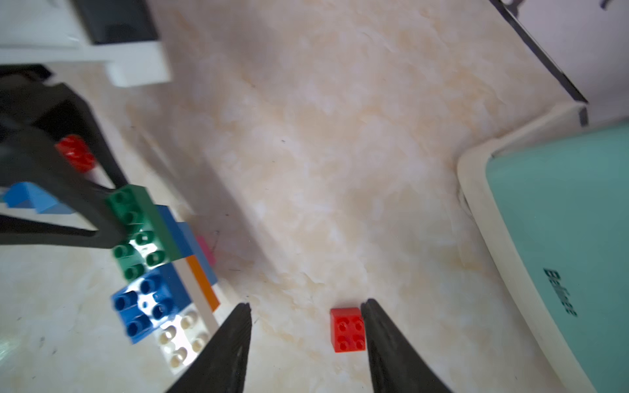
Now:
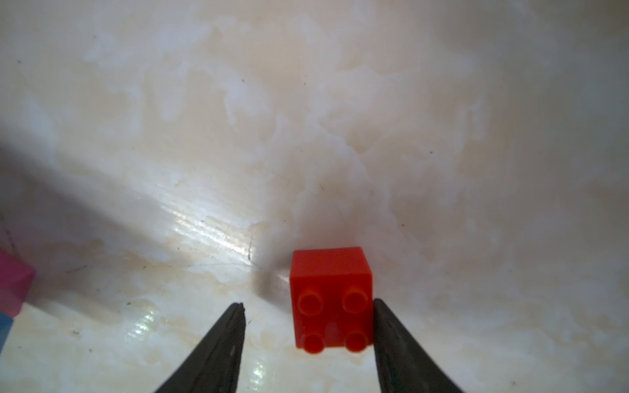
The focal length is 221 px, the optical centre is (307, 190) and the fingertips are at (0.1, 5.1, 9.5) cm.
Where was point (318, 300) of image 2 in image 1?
[345, 327]
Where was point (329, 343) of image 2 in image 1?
[349, 346]
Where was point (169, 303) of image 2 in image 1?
[266, 304]
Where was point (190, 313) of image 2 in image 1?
[273, 313]
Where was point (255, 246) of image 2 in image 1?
[315, 293]
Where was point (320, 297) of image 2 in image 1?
[346, 326]
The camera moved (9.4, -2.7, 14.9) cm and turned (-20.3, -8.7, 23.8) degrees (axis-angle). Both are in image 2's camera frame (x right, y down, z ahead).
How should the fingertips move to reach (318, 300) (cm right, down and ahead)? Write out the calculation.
In image 1: (345, 327)
Lens distortion: small, but non-square pixels can throw off triangulation
Estimated depth ≈ 8.3 cm
Right of the camera ≈ 0.4 cm
Down from the camera ≈ 3.9 cm
From the fingertips = (right, down, depth) − fingertips = (0.4, 3.9, 8.3) − (0.1, 5.1, 9.5) = (0.3, -1.2, -1.2) cm
Between the fingers? maybe
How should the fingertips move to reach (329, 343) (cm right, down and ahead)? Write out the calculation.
In image 1: (349, 346)
Lens distortion: small, but non-square pixels can throw off triangulation
Estimated depth ≈ 8.8 cm
Right of the camera ≈ 0.9 cm
Down from the camera ≈ 5.7 cm
From the fingertips = (right, down, depth) − fingertips = (0.9, 5.7, 8.8) − (0.1, 5.1, 9.5) = (0.8, 0.6, -0.7) cm
Between the fingers? yes
